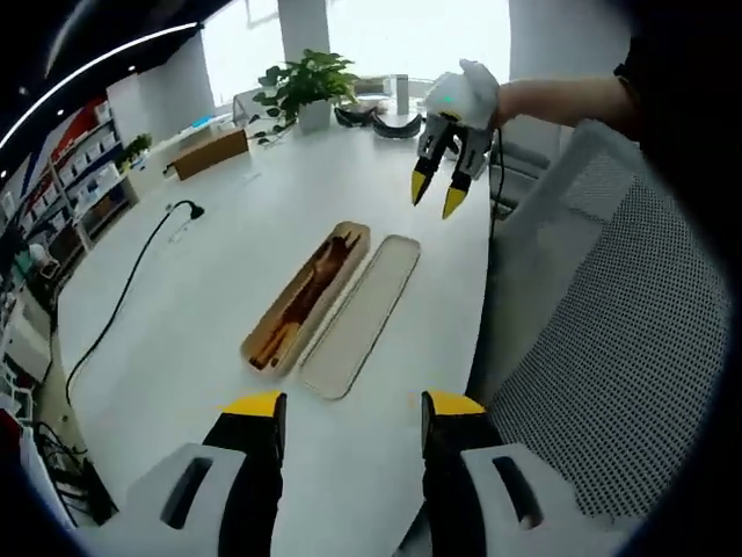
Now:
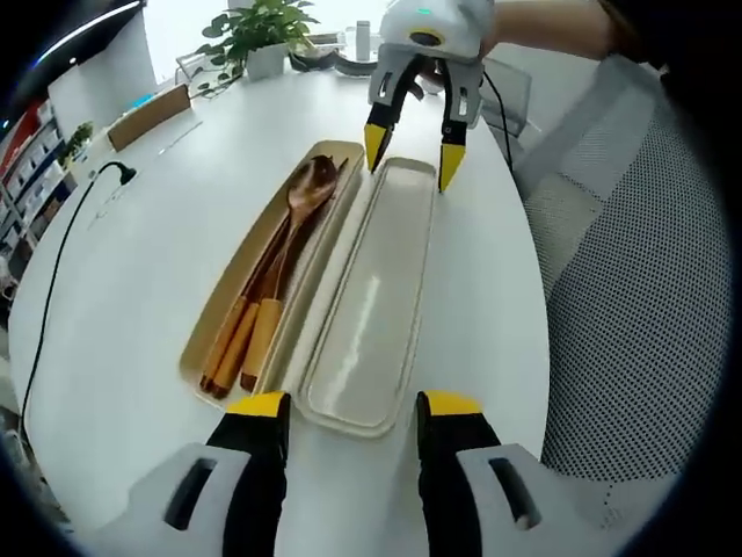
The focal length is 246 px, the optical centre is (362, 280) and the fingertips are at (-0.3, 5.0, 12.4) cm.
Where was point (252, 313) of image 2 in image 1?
[284, 329]
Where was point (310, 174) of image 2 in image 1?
[328, 251]
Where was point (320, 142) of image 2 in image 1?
[344, 220]
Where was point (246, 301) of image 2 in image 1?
[282, 322]
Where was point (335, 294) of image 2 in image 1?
[329, 324]
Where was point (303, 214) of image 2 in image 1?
[321, 276]
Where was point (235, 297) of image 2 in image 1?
[277, 318]
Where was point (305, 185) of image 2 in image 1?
[325, 258]
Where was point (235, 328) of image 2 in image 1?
[274, 335]
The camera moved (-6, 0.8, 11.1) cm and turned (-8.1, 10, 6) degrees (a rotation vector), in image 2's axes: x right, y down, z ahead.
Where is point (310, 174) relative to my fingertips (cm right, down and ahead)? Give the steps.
Same point in image 1: (328, 251)
Lens distortion: too large to triangulate
Depth ≈ 17.9 cm
Right of the camera ≈ -4.1 cm
Down from the camera ≈ -8.4 cm
From the fingertips = (right, down, depth) - fingertips = (-4.1, -8.4, 17.9) - (-0.3, 5.0, 12.4) = (-3.8, -13.4, 5.5) cm
Between the fingers? no
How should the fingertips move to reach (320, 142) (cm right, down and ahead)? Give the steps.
Same point in image 1: (344, 220)
Lens distortion: too large to triangulate
Depth ≈ 21.3 cm
Right of the camera ≈ -4.1 cm
Down from the camera ≈ -13.7 cm
From the fingertips = (right, down, depth) - fingertips = (-4.1, -13.7, 21.3) - (-0.3, 5.0, 12.4) = (-3.8, -18.7, 8.9) cm
Between the fingers? no
